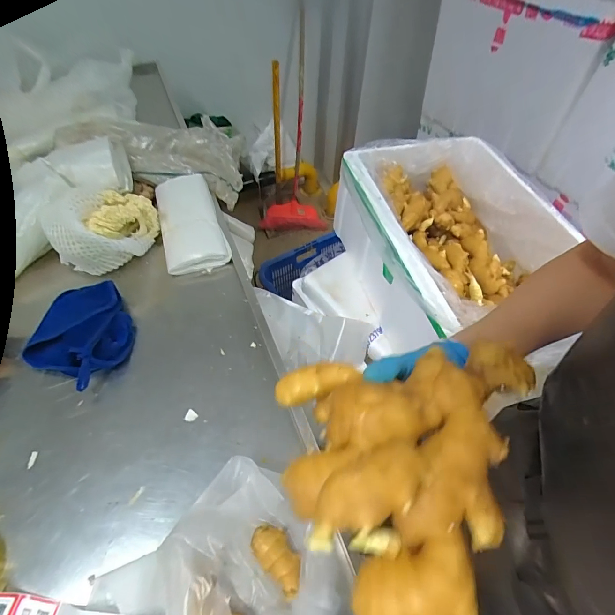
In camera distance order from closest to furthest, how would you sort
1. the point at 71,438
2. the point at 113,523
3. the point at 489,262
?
the point at 113,523 < the point at 71,438 < the point at 489,262

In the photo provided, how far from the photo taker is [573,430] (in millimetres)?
275

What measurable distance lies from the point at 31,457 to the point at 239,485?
1.163ft

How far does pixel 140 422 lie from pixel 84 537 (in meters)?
0.162

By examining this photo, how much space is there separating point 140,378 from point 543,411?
595 millimetres

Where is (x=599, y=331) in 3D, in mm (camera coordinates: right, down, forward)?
(230, 19, 284)

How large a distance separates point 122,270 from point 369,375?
64.8 centimetres

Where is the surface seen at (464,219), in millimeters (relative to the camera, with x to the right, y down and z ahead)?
(374, -209, 859)

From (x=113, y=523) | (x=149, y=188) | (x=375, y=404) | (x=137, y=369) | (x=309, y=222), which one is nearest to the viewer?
(x=375, y=404)

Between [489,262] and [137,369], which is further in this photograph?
[489,262]

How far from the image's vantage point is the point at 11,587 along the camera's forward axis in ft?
1.517

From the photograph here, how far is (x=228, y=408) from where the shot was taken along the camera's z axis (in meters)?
0.607

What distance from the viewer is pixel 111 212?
672 millimetres

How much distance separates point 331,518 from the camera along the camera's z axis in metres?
0.232

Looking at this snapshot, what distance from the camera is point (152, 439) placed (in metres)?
0.574

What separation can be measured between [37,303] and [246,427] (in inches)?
22.31

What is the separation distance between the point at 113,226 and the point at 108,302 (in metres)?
0.143

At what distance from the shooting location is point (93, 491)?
534 mm

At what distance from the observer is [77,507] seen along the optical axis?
522 millimetres

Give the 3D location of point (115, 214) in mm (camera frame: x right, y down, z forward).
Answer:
(-360, -173, 676)

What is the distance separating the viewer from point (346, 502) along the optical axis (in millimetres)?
230

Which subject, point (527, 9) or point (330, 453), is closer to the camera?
point (330, 453)
